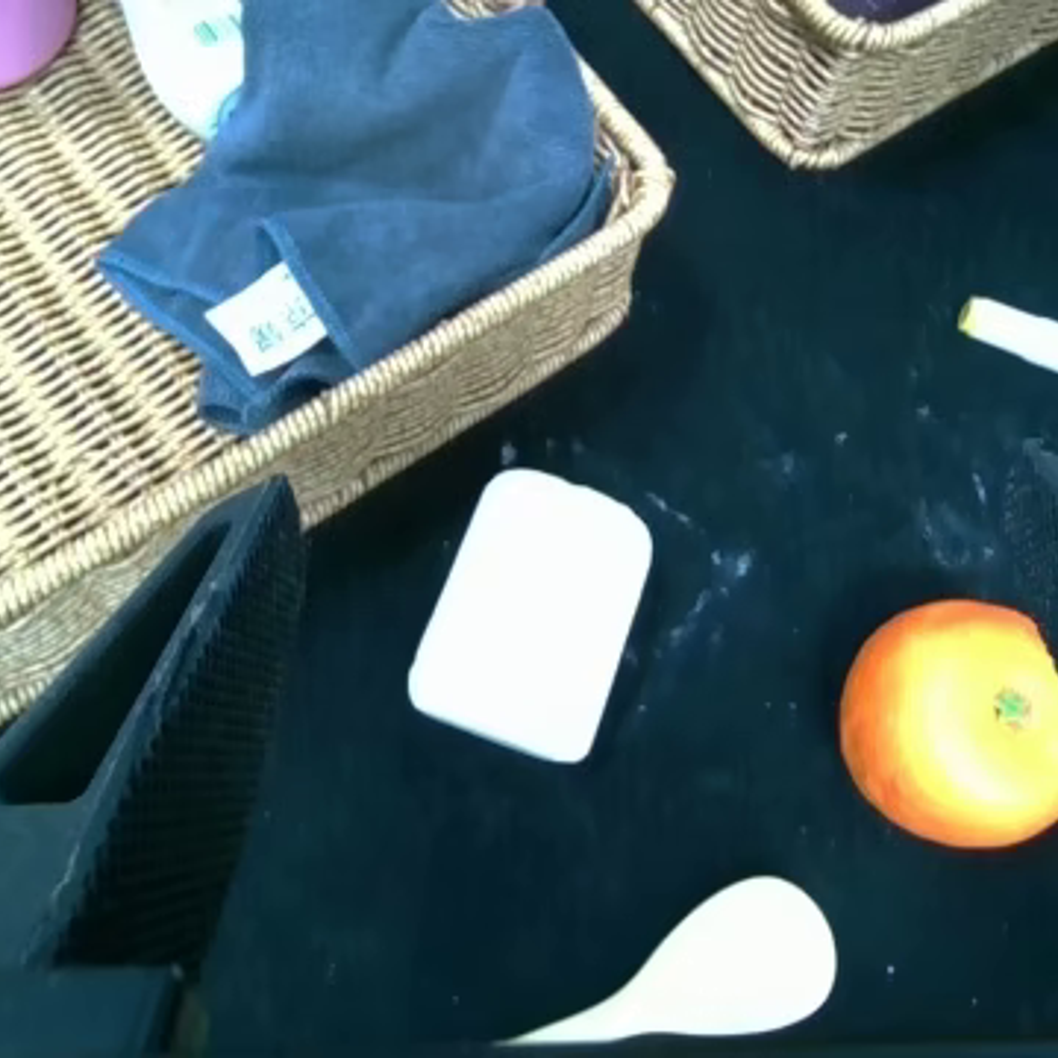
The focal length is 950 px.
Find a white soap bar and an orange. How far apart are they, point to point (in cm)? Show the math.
White soap bar: at (539, 603), depth: about 29.7 cm
Orange: at (968, 759), depth: about 26.7 cm
Offset across the image: about 12.9 cm
Depth offset = 29.7 - 26.7 = 3.0 cm
Straight-line distance = sqrt(offset across the image^2 + depth offset^2) = sqrt(12.9^2 + 3.0^2) = 13.2 cm
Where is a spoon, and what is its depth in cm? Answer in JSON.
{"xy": [733, 980], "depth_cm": 27.8}
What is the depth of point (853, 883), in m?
0.299
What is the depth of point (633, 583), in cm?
30.5
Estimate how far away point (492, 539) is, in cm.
30.2
